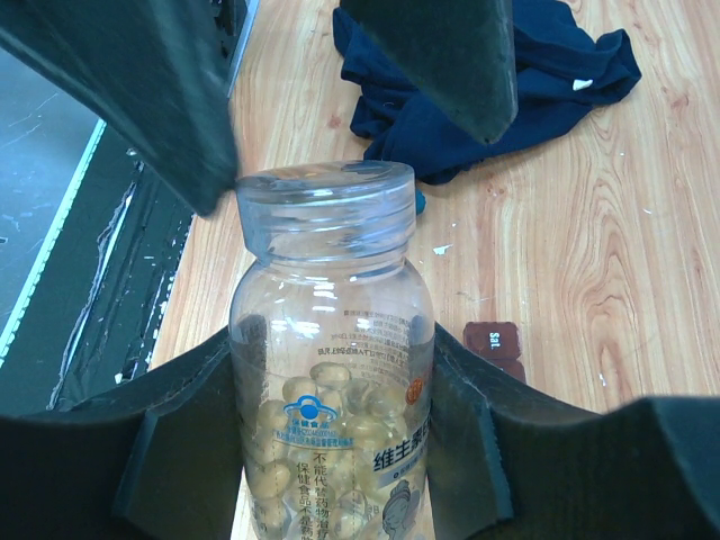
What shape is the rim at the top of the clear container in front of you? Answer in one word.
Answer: Round
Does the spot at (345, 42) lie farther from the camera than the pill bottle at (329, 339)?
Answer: yes
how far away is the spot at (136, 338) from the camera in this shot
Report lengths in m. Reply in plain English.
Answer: The spot at (136, 338) sits about 0.356m away.
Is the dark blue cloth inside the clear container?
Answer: No, it's lying on the wooden surface.
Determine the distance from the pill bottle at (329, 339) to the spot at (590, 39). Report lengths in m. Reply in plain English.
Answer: ~0.460m
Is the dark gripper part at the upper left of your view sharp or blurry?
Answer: The dark gripper part at the upper left looks blurry.
